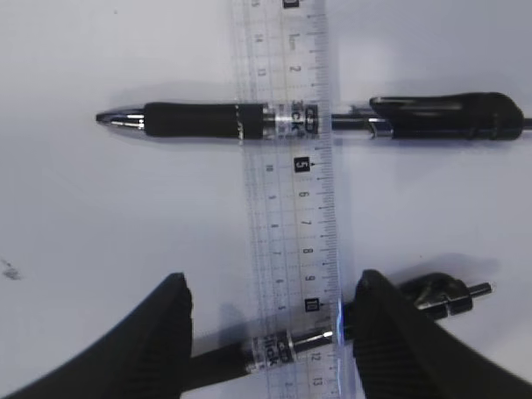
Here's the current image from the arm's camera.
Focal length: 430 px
Looking at the picture, is the pen at (478, 116) to the right or to the left of the fingertips? Return JSON.
Answer:
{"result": "right"}
Which side of the image would the pen at (478, 116) move toward on its way to the ruler at (279, 34), the left or the right? Return JSON.
Answer:
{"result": "left"}
On screen, is the ruler at (279, 34) positioned down or up compared with the pen at (478, 116)? Return JSON.
Answer:
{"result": "up"}
